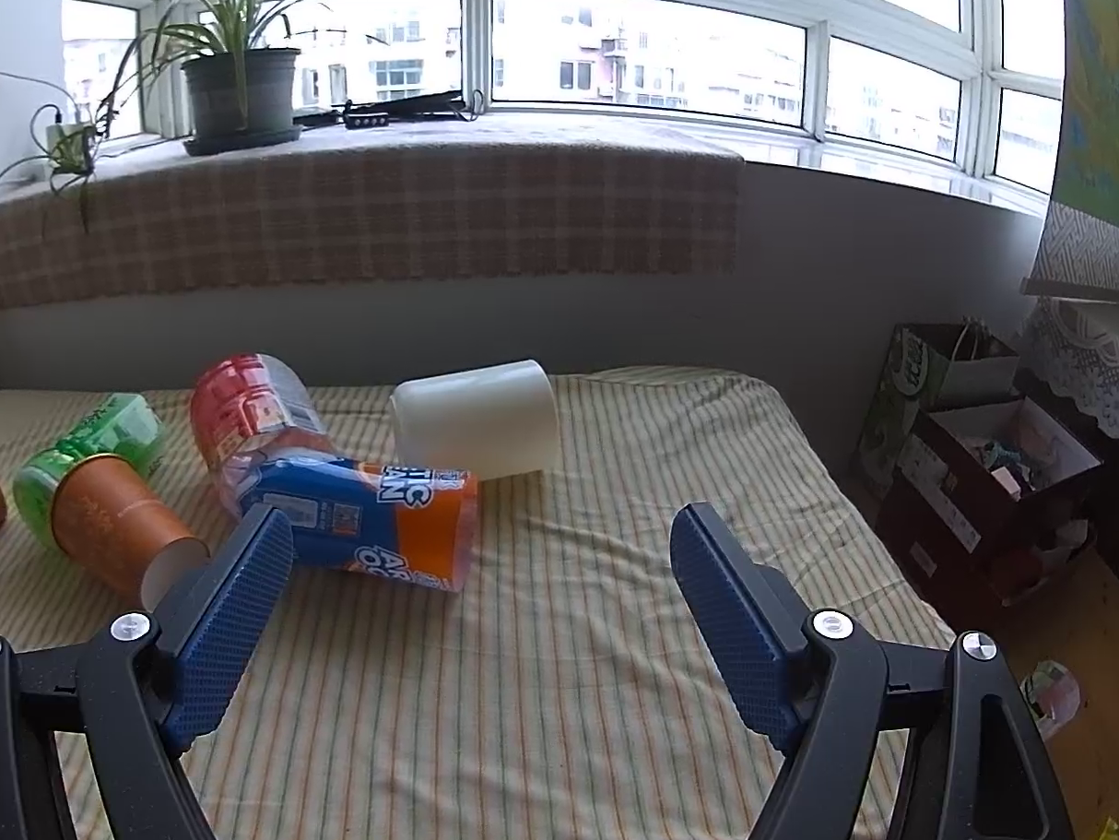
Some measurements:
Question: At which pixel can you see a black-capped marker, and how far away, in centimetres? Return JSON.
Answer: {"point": null, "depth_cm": null}

